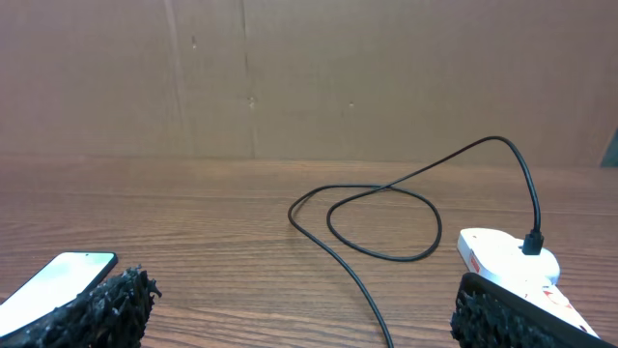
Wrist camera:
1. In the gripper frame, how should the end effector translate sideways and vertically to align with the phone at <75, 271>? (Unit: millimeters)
left 262 millimeters and down 176 millimeters
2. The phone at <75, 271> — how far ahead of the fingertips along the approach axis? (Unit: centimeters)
about 19.9 centimeters
